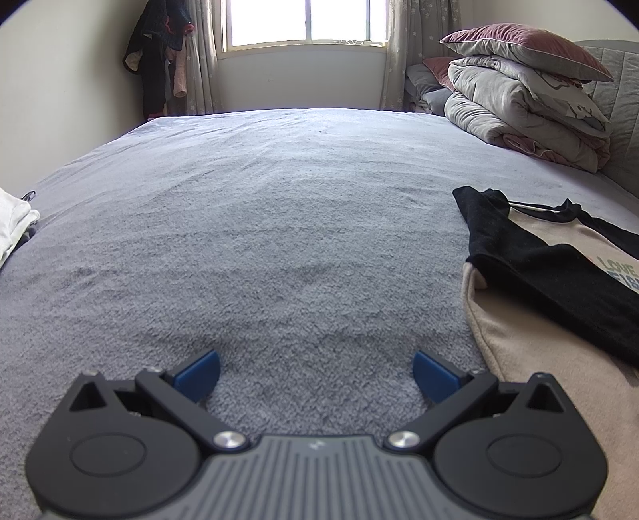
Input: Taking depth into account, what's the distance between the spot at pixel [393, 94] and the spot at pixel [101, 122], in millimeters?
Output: 2162
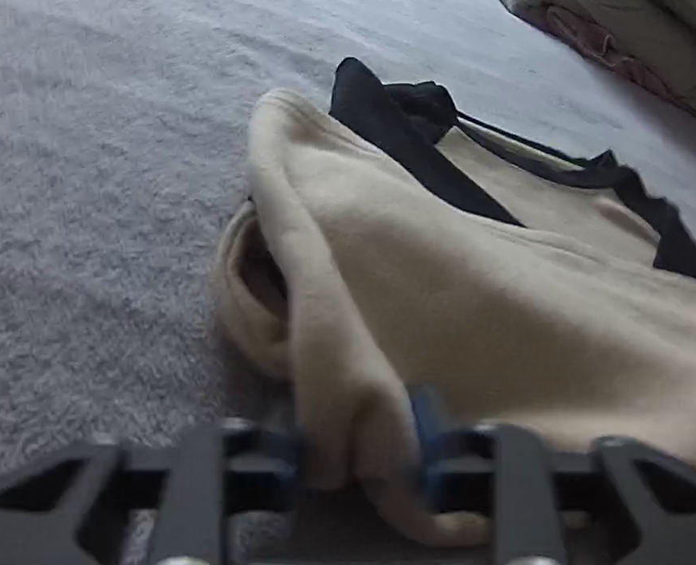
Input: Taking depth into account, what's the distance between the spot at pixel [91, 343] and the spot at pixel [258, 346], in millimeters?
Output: 45
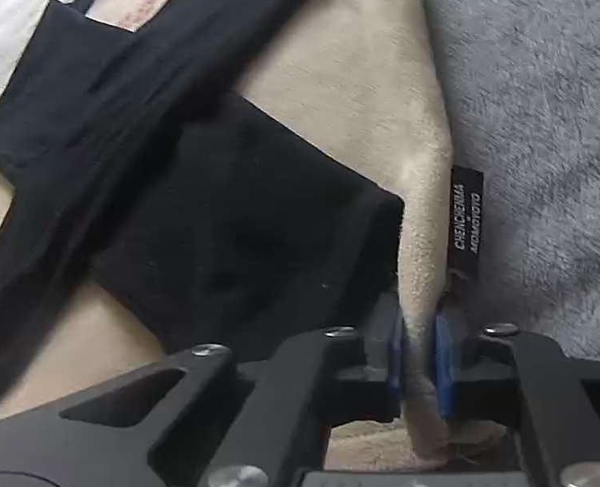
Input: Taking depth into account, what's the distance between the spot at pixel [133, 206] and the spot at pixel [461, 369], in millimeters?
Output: 202
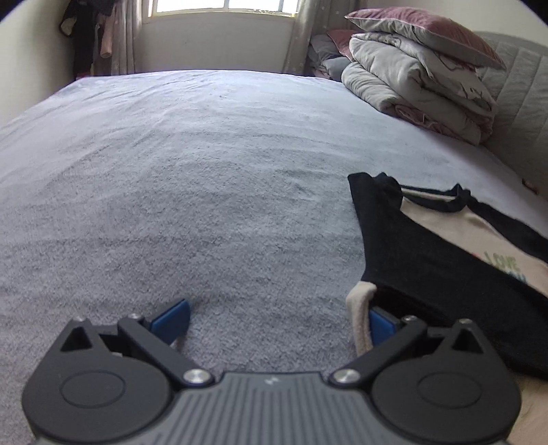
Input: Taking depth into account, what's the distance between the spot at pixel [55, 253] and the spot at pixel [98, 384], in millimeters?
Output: 175
